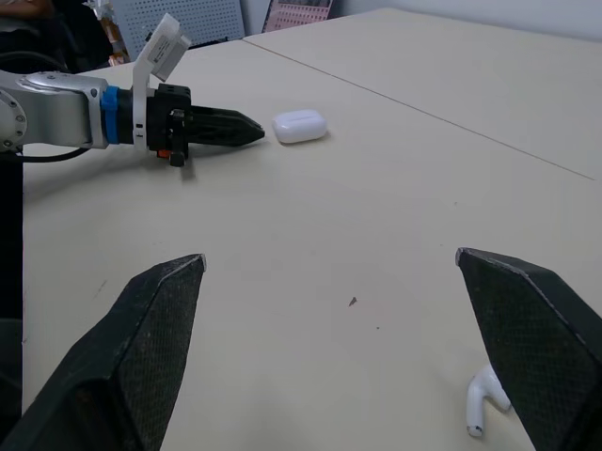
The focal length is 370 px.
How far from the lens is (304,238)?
24.1 cm

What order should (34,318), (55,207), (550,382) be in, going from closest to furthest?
(550,382)
(34,318)
(55,207)

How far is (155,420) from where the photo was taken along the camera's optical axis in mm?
68

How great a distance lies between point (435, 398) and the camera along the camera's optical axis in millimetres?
150

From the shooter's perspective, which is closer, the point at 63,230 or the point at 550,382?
the point at 550,382

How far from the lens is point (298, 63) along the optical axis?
1.854 ft

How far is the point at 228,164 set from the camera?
0.33 m

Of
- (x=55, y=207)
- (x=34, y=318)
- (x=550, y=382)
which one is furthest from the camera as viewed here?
(x=55, y=207)

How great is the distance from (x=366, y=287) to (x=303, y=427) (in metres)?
0.08

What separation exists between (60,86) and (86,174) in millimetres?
78

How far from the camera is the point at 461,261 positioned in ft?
0.33

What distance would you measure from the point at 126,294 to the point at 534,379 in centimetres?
8.2

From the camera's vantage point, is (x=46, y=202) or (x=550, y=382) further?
(x=46, y=202)

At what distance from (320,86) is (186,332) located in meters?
0.44

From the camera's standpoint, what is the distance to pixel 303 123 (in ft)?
1.15

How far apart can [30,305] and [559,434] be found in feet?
0.86

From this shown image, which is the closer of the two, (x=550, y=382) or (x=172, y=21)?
(x=550, y=382)

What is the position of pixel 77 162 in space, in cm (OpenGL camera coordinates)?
(-21.8, 6.3, -35.1)

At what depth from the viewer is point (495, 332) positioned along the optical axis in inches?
3.33

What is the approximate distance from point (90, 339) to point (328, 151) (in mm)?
292

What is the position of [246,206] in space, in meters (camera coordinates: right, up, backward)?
(-0.042, 0.016, -0.277)

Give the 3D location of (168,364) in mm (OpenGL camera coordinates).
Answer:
(-27, -28, -75)

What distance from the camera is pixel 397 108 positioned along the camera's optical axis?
395mm
